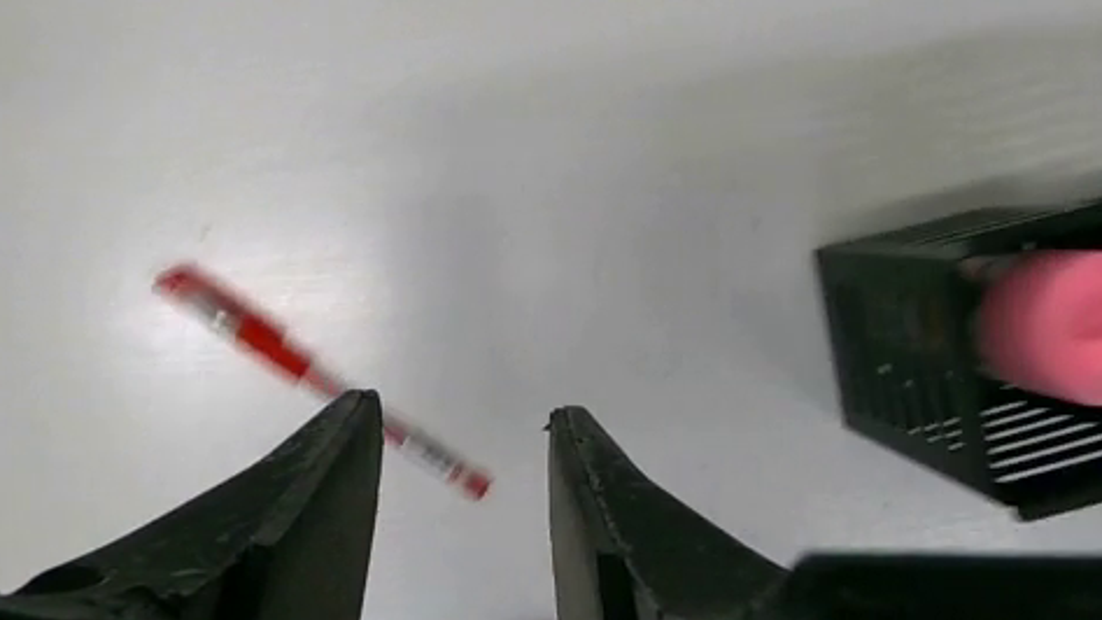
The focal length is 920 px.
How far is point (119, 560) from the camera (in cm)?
8.0
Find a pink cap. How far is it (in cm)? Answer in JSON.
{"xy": [1079, 327], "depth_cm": 23.7}
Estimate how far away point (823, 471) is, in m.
0.370
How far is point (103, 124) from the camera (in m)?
0.345
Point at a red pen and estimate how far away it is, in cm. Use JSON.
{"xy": [182, 283], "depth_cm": 35.2}
